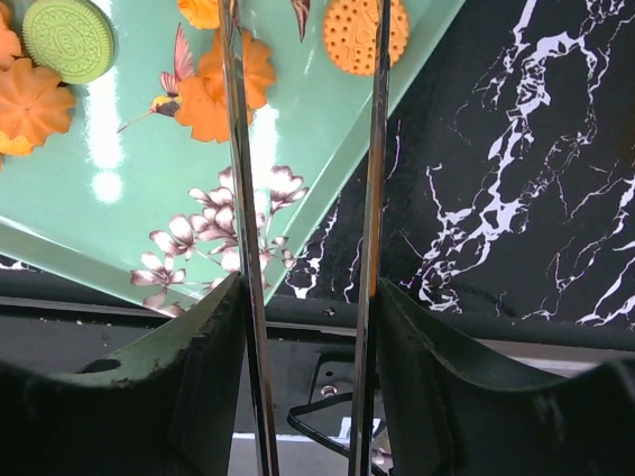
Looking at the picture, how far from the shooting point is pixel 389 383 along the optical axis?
11.5 cm

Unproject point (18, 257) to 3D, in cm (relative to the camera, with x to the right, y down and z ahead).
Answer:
(-19.7, 1.3, 28.6)

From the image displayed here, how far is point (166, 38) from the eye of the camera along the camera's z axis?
0.24 m

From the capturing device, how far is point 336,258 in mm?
329

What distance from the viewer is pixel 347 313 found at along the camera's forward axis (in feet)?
1.23

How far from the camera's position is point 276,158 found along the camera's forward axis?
0.28 metres

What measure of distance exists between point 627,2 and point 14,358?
0.49 meters

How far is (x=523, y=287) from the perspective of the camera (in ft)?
1.18

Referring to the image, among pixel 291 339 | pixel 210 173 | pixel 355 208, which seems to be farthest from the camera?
pixel 291 339

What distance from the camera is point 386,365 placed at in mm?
121

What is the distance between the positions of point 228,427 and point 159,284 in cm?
23.0

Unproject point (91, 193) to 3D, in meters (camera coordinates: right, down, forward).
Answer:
(-0.147, -0.029, 0.283)

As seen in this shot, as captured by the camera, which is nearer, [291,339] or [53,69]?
[53,69]

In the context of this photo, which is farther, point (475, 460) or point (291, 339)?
point (291, 339)

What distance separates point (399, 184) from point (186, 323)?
0.741 ft

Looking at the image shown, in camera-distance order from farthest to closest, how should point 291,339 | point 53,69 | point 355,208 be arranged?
1. point 291,339
2. point 355,208
3. point 53,69

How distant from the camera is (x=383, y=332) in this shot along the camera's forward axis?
12.6 centimetres

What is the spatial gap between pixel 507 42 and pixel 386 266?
17.0 cm

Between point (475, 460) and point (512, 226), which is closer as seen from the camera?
point (475, 460)

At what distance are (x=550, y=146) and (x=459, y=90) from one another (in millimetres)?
79

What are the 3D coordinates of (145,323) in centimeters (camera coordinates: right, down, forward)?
(-13.7, 6.8, 34.8)

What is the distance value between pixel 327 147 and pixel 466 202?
0.11 meters

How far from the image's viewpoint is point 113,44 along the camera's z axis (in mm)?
238
